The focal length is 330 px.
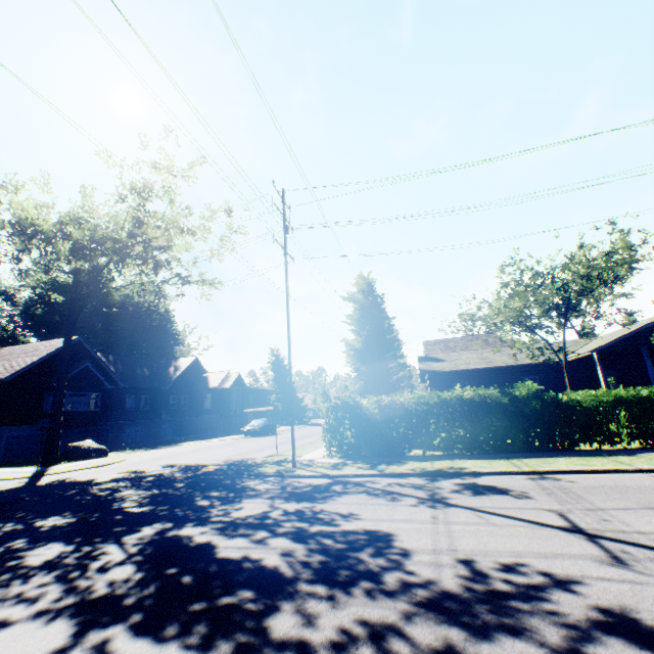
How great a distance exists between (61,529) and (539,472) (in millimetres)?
11566

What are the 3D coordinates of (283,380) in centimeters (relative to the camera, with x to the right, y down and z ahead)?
(-795, 982, 5984)

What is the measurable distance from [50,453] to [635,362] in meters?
39.2

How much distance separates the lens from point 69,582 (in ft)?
14.8

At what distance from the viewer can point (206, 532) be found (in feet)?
20.0

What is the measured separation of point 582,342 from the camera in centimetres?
2797

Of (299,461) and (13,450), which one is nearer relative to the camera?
(299,461)

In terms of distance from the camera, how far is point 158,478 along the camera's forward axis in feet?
39.9

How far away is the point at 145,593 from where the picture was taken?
4.08 m

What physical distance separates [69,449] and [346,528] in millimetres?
22883

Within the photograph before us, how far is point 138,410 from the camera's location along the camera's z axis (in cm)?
3588

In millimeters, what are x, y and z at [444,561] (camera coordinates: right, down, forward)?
(1557, 3121, 4352)

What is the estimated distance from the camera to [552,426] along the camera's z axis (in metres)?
11.9

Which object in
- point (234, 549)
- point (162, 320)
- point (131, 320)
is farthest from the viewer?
point (162, 320)

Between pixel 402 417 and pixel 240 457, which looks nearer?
pixel 402 417

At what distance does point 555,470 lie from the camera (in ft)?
29.1

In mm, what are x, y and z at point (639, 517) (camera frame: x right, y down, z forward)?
(5161, 3151, 5406)

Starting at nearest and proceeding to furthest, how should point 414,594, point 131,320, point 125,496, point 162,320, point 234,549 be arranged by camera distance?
point 414,594
point 234,549
point 125,496
point 131,320
point 162,320

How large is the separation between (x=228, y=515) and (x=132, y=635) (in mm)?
3939

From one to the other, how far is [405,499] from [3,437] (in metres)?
31.0

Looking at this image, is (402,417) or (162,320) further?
(162,320)

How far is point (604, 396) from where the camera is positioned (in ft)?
38.6

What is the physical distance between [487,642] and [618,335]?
957 inches
